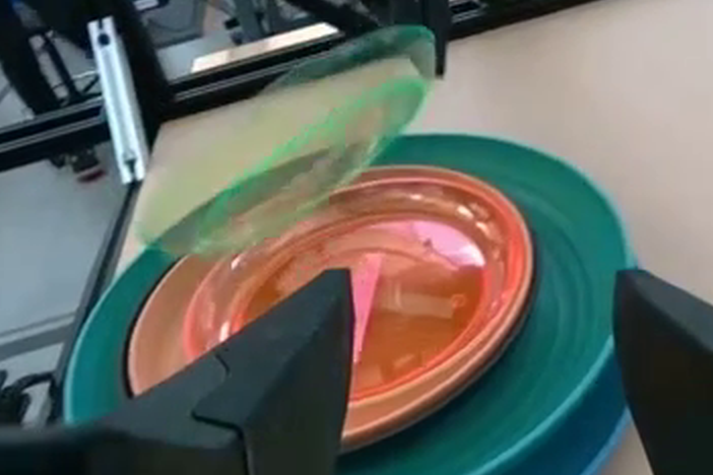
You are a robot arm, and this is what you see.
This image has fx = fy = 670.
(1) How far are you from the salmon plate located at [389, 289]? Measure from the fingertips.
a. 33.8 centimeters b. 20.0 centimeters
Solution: b. 20.0 centimeters
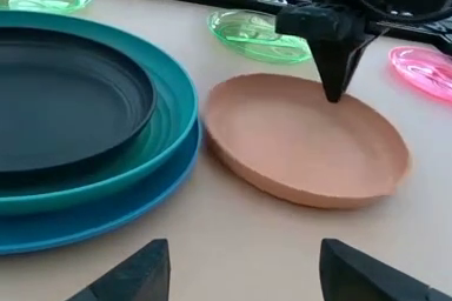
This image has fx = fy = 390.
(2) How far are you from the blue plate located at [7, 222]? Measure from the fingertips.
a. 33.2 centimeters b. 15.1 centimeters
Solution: b. 15.1 centimeters
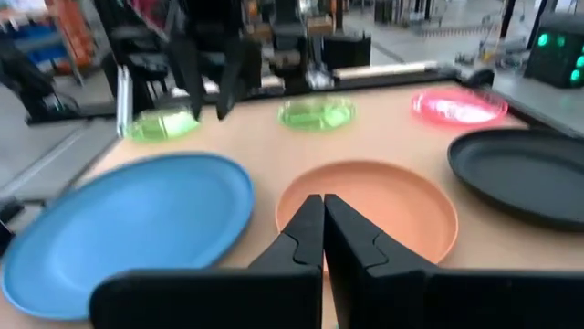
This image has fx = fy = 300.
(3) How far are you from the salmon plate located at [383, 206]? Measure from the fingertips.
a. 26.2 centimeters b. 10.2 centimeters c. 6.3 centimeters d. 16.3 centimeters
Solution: a. 26.2 centimeters
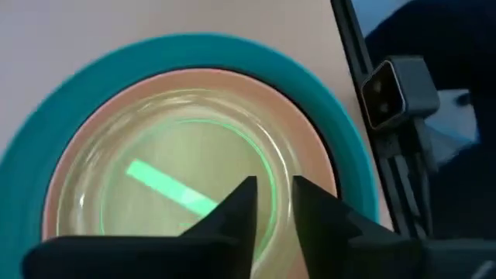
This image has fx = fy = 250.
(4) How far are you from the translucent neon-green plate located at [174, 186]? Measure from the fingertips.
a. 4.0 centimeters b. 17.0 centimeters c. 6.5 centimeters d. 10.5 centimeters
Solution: d. 10.5 centimeters
